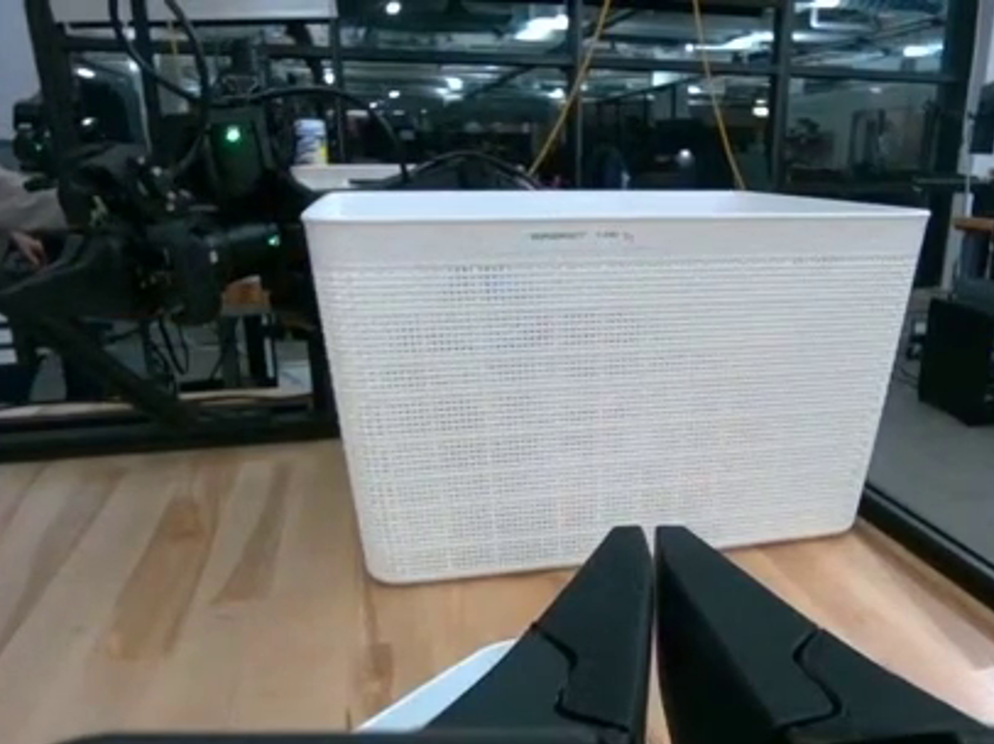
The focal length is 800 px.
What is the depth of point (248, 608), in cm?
46.2
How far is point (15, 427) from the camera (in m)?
0.704
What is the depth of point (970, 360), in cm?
344.3
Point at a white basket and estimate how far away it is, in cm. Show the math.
Pixel: (608, 368)
Endpoints: (336, 387), (887, 387)
Size in pixels = 887 - 336 = 551 px
Real size ≈ 33.6 cm
Distance = focal length · real size / size in pixels = 800 · 33.6 / 551 = 48.8 cm
